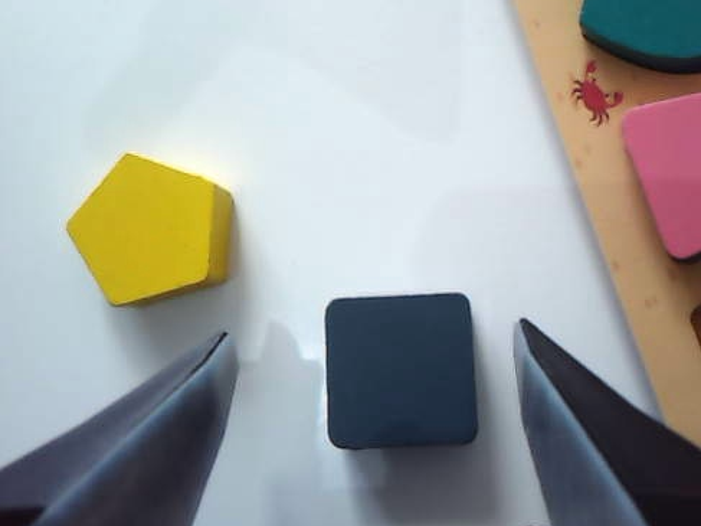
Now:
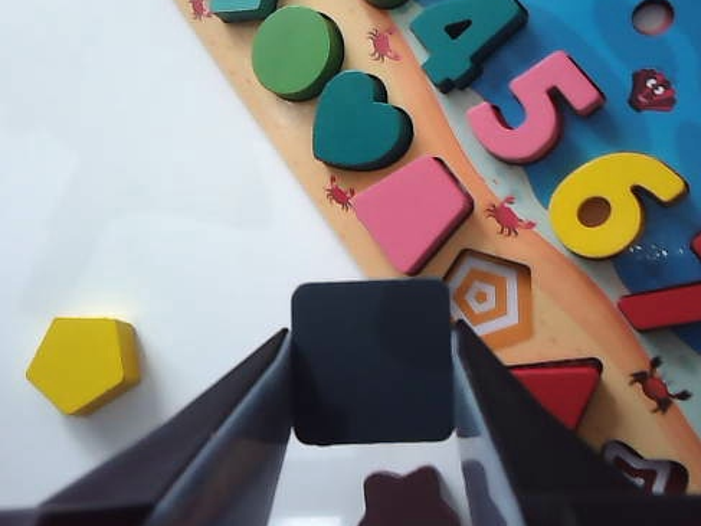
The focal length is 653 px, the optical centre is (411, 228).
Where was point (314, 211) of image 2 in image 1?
[541, 111]
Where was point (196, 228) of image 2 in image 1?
[354, 82]
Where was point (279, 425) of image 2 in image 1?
on the gripper
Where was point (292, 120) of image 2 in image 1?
out of view
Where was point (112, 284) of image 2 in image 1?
[216, 129]
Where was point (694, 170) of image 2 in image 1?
out of view
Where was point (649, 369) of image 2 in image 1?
out of view
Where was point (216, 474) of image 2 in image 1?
on the gripper
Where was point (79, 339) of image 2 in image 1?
[154, 199]
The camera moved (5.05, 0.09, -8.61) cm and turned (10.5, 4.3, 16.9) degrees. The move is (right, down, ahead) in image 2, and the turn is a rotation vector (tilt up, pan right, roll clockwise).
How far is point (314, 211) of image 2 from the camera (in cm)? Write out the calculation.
Same point in image 1: (541, 111)
Lens distortion: small
With the camera's turn undone = (541, 111) rotated by (-10.5, -4.3, -16.9) degrees = (468, 206)
Shift in x = 468 − 314 = 154 px
Pixels from centre = 468 − 411 = 57 px
Depth = (focal length × move right − pixels from centre × move ahead) / shift = (653 × 5.05 − 57 × (-8.61)) / 154 = (3297.65 − (-490.77)) / 154 = 3788.42 / 154 = 24.6 cm
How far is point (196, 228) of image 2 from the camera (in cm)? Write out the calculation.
Same point in image 1: (354, 82)
Lens distortion: small
With the camera's turn undone = (354, 82) rotated by (-10.5, -4.3, -16.9) degrees = (284, 231)
Shift in x = 284 − 196 = 88 px
Pixels from centre = 284 − 411 = -127 px
Depth = (focal length × move right − pixels from centre × move ahead) / shift = (653 × 5.05 − (-127) × (-8.61)) / 88 = (3297.65 − 1093.47) / 88 = 2204.18 / 88 = 25.0 cm
